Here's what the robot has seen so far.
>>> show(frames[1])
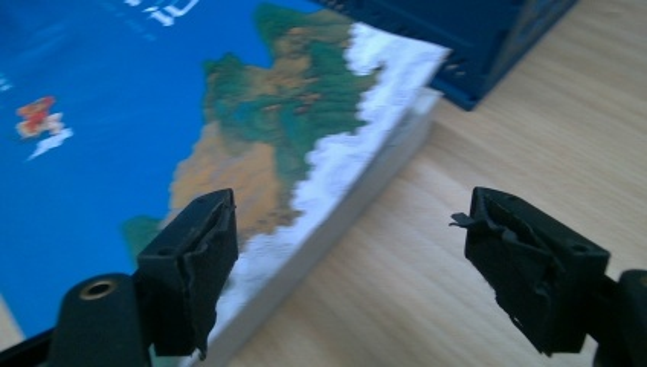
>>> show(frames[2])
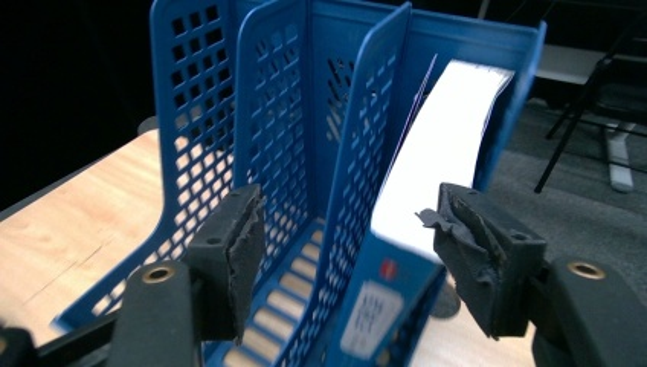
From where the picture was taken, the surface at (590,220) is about 1321 millimetres away.
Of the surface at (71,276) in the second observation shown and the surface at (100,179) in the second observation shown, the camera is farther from the surface at (100,179) in the second observation shown.
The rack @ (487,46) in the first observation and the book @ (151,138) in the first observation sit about 155 millimetres from each other.
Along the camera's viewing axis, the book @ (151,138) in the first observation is 137 millimetres out.
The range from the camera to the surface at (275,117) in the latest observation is 278 millimetres.
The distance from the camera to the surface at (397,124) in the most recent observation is 287 millimetres.
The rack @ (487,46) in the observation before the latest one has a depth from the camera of 153 millimetres.
